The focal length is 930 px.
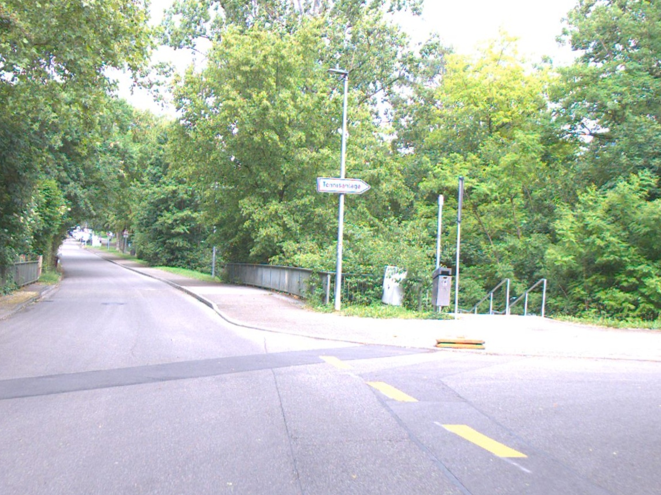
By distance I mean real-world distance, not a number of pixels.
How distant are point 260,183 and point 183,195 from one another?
36.1 metres

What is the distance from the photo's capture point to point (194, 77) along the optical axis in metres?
41.9

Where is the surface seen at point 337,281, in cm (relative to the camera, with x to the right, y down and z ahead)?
(20, 94, 2680)

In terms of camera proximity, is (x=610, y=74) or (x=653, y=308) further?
(x=610, y=74)

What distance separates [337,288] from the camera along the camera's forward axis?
2660 cm

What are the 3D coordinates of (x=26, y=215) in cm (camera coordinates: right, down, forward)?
(-946, -97, 2845)

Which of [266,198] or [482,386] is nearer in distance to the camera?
[482,386]

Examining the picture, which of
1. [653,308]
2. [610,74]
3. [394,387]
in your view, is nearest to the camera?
[394,387]

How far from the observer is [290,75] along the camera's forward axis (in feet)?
133

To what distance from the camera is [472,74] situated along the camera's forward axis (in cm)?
5119

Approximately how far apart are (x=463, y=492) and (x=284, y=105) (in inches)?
1295

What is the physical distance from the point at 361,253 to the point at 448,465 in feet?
64.5

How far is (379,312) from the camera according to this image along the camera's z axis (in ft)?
74.7

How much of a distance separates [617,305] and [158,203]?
5531 centimetres

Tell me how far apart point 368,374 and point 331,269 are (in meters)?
14.2

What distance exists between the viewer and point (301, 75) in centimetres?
4322

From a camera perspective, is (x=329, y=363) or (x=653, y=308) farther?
(x=653, y=308)

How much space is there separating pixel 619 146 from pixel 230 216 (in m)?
19.0

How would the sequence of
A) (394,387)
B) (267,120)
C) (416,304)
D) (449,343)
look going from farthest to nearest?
1. (267,120)
2. (416,304)
3. (449,343)
4. (394,387)

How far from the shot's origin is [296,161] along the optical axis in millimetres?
39924

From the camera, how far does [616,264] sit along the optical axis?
2945 centimetres

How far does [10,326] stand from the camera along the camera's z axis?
63.4ft

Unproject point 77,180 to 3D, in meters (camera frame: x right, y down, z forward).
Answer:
(-15.10, -3.83, 54.93)
